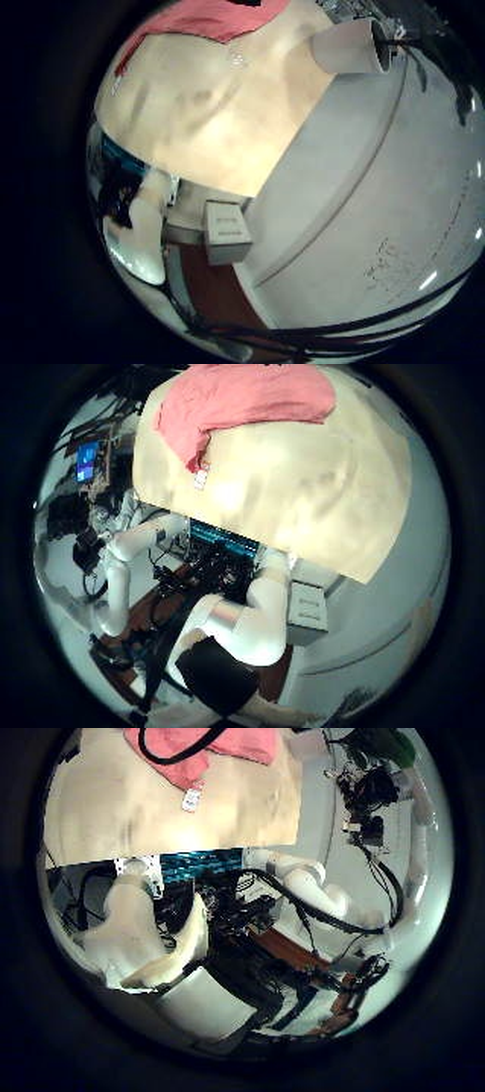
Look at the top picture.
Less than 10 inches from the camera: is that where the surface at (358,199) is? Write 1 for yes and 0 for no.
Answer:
0
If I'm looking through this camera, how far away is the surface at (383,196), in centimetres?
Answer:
Approximately 48.3 centimetres.
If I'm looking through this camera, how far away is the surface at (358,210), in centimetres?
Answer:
The surface at (358,210) sits about 55.2 centimetres away.
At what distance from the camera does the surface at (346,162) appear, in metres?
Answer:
It's about 0.695 metres away.
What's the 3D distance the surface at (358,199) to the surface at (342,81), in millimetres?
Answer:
approx 1050 millimetres
